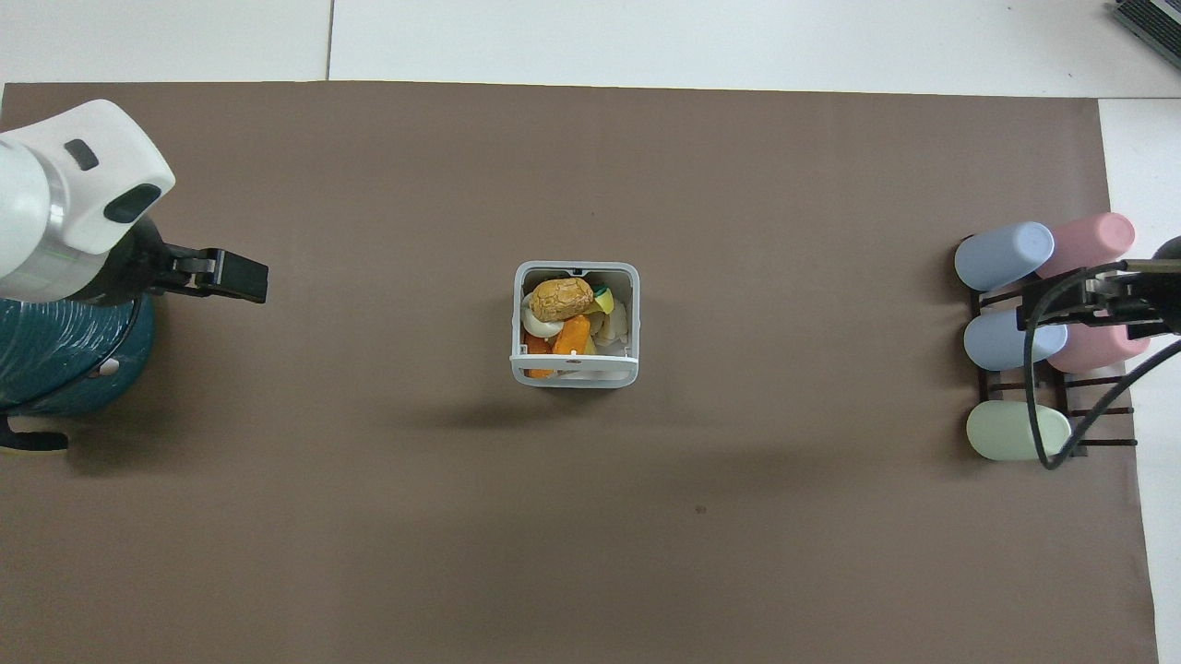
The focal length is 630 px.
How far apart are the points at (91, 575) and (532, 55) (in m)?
0.927
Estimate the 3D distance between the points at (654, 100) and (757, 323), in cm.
35.9
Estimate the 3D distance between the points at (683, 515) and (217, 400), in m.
0.649
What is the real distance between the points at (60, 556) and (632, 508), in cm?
75.0
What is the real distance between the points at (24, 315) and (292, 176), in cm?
35.5
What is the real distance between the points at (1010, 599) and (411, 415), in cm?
84.0
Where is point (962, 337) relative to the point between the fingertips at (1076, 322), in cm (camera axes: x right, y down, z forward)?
10.5, 1.6, 34.0
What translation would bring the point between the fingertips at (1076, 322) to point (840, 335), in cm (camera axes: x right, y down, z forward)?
-5.9, 1.3, 35.5
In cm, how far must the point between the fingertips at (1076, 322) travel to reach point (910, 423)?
36.0
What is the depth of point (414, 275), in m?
0.889
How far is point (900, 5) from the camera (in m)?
0.964
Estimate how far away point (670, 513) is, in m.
0.851
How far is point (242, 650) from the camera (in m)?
0.811
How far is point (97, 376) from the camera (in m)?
0.781
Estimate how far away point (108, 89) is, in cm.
93.3
